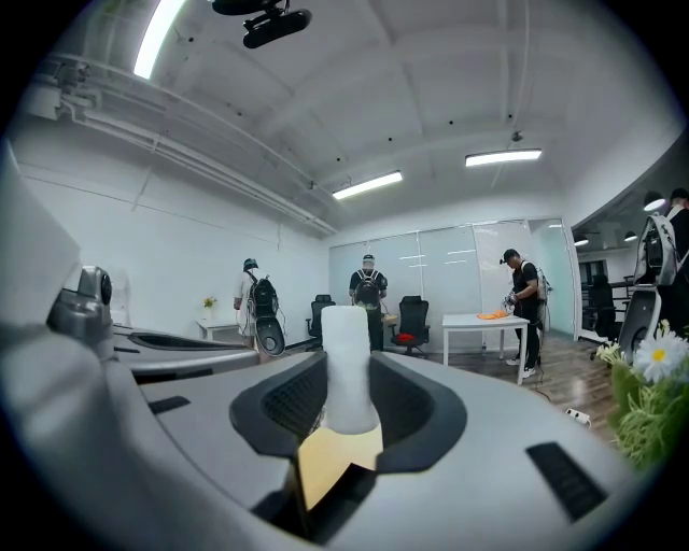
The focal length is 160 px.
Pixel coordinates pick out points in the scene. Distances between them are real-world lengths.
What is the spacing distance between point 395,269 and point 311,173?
2.607 metres

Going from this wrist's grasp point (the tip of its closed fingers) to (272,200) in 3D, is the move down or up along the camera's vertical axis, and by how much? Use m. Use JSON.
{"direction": "up", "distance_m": 1.260}

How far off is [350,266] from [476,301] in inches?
100.68

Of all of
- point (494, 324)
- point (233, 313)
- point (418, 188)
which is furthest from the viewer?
point (418, 188)

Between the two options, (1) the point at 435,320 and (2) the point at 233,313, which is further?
(1) the point at 435,320

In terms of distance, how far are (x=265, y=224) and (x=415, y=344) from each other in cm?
312.3

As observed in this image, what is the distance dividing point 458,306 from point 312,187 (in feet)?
10.050

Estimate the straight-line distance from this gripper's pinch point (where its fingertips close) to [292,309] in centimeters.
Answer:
321.8

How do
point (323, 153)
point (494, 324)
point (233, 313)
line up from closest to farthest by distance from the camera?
point (494, 324) → point (233, 313) → point (323, 153)

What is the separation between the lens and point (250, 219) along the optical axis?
2.438 m

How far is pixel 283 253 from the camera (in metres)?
3.004

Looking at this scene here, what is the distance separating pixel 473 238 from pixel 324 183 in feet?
9.817

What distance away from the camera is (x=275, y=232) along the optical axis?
2.862 metres

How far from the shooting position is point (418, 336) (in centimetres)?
225.5

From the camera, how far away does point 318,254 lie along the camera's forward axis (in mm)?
3839

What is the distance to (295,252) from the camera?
3261 millimetres

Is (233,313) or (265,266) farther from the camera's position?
(265,266)

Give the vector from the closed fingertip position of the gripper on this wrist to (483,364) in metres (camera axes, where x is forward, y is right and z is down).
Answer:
(1.631, 1.900, 1.208)

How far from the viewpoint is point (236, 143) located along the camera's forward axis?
1.675m

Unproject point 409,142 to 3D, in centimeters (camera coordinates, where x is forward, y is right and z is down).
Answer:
(210.5, 96.2, -214.1)

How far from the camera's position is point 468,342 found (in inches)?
88.65

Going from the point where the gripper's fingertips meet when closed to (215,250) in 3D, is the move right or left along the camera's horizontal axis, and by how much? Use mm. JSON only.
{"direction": "left", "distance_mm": 1911}

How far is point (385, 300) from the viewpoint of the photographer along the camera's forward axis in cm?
309.8

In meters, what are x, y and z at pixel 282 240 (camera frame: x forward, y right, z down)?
(3.011, -1.317, -0.680)

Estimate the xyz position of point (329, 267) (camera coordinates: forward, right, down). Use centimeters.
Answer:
(387.9, -47.8, -18.7)

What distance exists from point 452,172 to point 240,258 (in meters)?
4.214
